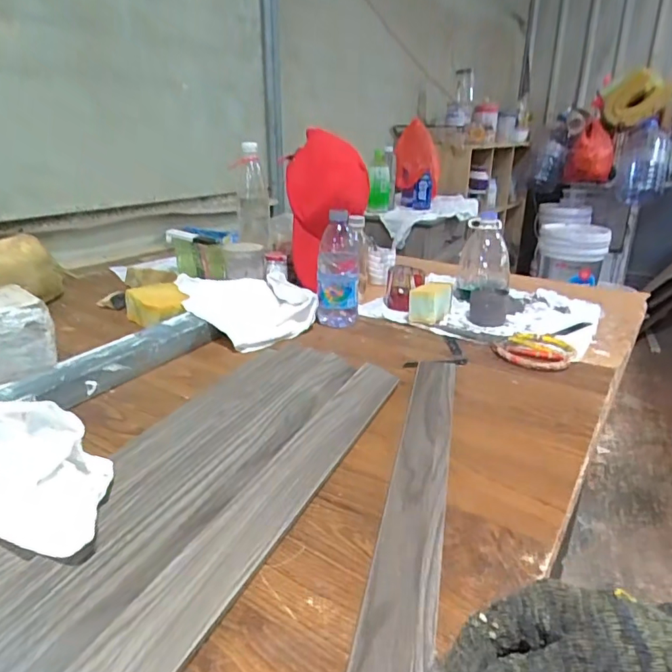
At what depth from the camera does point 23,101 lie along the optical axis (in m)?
1.426

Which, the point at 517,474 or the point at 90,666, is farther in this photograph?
the point at 517,474

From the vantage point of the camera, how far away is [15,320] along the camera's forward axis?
65.3 centimetres

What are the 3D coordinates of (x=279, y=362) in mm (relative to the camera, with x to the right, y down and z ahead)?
(-75, 35, 665)

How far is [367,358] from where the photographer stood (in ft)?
2.472

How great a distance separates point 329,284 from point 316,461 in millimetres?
432

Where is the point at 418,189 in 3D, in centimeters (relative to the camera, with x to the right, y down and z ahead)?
(35.9, -63.9, 219.6)

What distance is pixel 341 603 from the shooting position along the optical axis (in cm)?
36.1

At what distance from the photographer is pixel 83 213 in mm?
1352

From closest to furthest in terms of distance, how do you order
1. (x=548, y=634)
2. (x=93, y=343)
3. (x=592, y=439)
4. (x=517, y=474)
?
1. (x=548, y=634)
2. (x=517, y=474)
3. (x=592, y=439)
4. (x=93, y=343)

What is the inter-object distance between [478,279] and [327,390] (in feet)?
1.681

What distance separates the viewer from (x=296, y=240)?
3.222 ft

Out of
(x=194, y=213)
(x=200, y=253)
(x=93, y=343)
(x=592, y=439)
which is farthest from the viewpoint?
(x=194, y=213)

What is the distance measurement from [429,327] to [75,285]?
770 millimetres

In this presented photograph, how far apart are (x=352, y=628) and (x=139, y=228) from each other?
136.1cm

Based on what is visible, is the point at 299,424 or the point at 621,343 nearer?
the point at 299,424

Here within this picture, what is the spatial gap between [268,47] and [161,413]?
138.0 cm

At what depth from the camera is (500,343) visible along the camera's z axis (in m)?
0.804

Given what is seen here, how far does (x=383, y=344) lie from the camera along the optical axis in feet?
2.703

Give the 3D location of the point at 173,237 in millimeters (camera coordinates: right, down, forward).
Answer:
(-350, -213, 1088)

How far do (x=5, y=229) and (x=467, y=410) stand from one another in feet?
3.681

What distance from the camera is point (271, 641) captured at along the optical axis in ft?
1.097

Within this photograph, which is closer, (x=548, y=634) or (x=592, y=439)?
(x=548, y=634)
